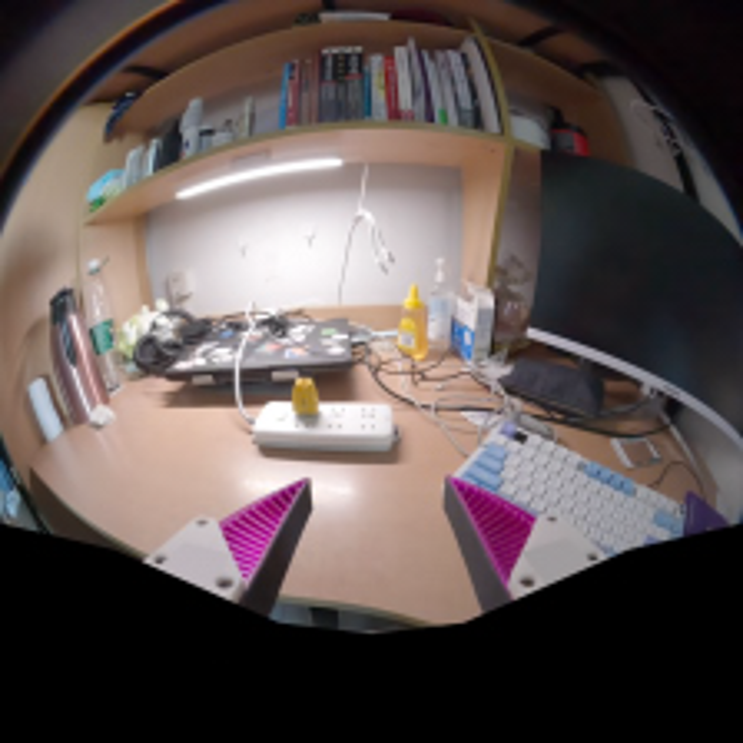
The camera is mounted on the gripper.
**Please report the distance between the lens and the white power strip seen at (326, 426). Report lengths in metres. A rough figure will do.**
Maybe 0.35 m.

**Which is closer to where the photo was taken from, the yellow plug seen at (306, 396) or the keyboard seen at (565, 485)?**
The keyboard is nearer the lens.

